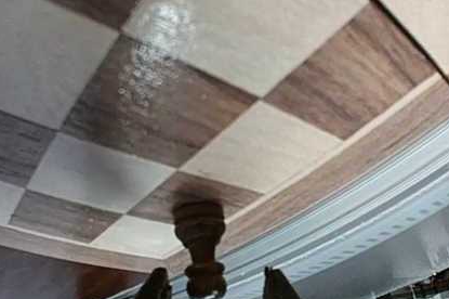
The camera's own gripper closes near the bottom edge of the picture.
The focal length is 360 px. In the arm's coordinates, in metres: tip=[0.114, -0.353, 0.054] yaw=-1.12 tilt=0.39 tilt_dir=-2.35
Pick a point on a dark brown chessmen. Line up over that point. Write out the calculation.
Dark brown chessmen: pixel (200, 226)
Where the gripper would land: (218, 285)
Error right in the image ≈ -0.002 m
Error up in the image ≈ 0.007 m
Image right, in the arm's axes = (cos(yaw), sin(yaw)) = (cos(-1.12), sin(-1.12)) = (0.436, -0.900)
Image up, in the arm's axes = (-sin(yaw), cos(yaw)) = (0.900, 0.436)
Move = error right * image right + error up * image up = -0.002 * (0.436, -0.900) + 0.007 * (0.900, 0.436) = (0.005, 0.005) m
New position = tip + move = (0.114, -0.353) + (0.005, 0.005) = (0.119, -0.348) m
Length of the move = sqrt(0.005^2 + 0.005^2) = 0.007 m
Lined up to begin with (within 0.02 m)? 0.007 < 0.02, so yes
